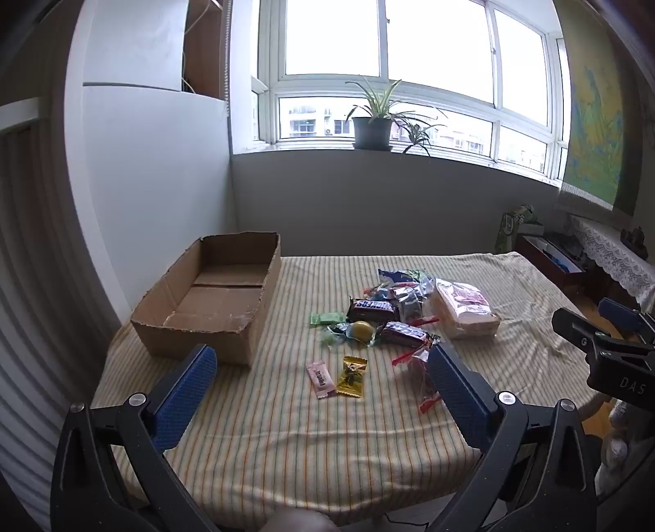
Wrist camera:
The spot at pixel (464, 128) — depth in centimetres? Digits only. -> 134.9
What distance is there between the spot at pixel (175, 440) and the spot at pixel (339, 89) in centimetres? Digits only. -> 163.4
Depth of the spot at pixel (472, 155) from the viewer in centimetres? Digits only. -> 142.0
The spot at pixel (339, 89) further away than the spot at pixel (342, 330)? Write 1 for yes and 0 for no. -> 1
